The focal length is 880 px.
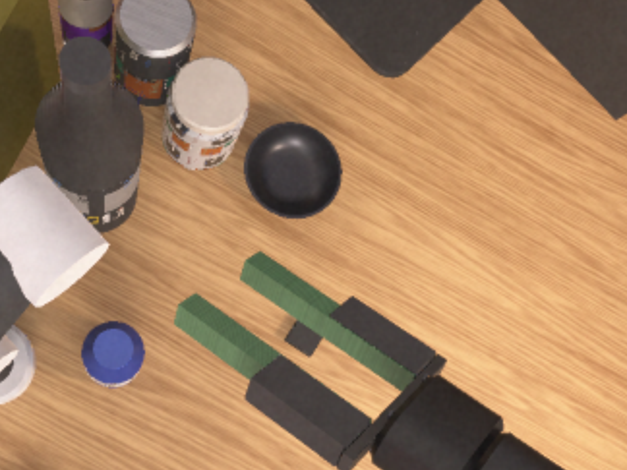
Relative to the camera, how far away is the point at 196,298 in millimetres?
436

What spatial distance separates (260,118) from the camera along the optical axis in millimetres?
847

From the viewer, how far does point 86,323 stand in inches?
30.36

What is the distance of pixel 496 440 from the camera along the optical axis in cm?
39.7

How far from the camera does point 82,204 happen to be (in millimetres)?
686

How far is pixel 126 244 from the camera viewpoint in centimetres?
79.4

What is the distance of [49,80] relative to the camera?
0.770 m

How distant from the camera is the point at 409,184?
2.845ft

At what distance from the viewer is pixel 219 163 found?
2.681ft
